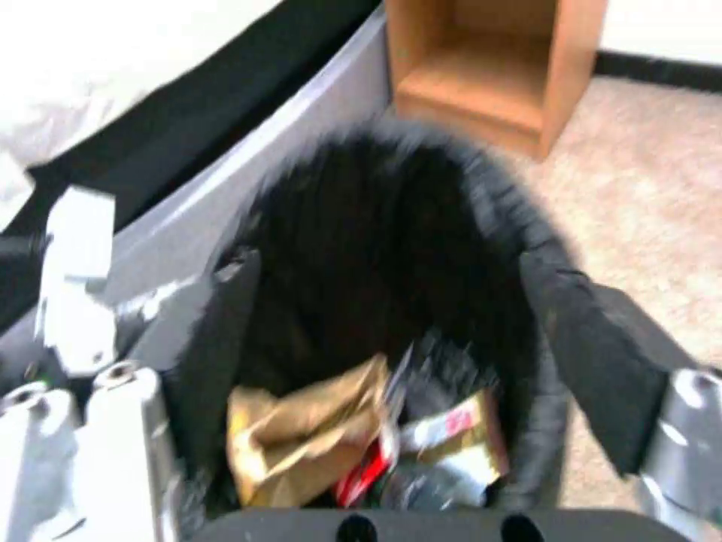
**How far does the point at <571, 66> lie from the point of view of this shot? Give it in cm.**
78.1 cm.

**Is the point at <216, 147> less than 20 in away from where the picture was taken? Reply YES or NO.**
NO.

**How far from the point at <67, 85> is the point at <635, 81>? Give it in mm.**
1129 mm.

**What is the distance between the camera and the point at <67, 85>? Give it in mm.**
478 mm.

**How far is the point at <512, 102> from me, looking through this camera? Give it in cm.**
82.6 cm.

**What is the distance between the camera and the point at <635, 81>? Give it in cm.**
87.7 cm.

